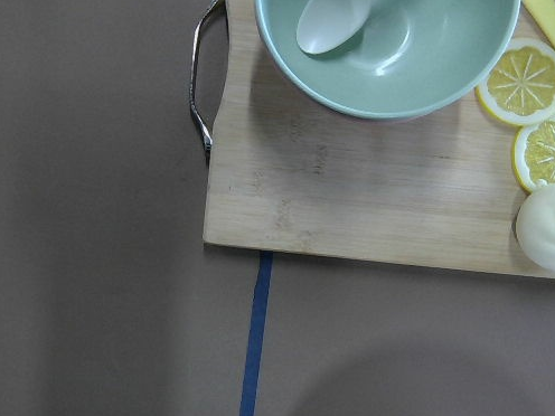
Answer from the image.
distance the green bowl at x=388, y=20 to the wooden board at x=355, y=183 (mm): 103
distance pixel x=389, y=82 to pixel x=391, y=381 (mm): 199
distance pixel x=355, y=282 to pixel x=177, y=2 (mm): 223
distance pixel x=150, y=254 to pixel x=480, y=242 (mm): 220
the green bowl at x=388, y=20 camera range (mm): 317
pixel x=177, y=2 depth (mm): 343
